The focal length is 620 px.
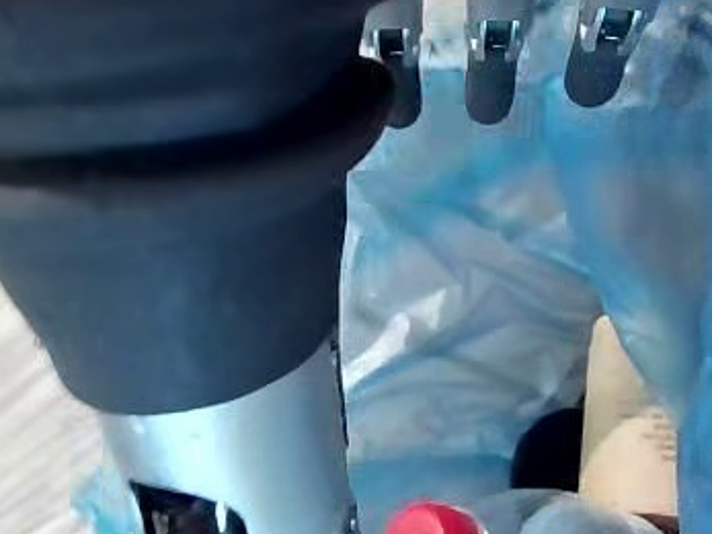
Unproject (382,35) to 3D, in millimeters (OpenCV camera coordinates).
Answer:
(7, -59, 155)

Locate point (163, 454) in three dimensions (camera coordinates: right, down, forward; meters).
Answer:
(-0.021, 0.021, 0.074)

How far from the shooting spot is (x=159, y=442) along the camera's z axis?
0.073m

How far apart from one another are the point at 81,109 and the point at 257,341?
30 mm

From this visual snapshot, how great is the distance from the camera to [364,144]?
6.8 cm

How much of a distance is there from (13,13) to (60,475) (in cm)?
92.1

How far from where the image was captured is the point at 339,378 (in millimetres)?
89

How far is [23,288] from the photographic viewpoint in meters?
0.067

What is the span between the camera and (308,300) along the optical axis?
0.074 metres

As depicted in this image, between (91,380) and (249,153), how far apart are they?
0.107 feet

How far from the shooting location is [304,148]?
0.062 metres

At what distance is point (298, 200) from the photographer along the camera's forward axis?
2.51 inches

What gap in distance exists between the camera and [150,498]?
0.078 metres

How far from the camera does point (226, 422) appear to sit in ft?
0.238

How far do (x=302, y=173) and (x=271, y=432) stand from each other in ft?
0.106

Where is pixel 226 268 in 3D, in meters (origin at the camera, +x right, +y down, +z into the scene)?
(-0.013, 0.000, 0.064)

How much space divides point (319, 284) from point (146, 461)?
0.028 m
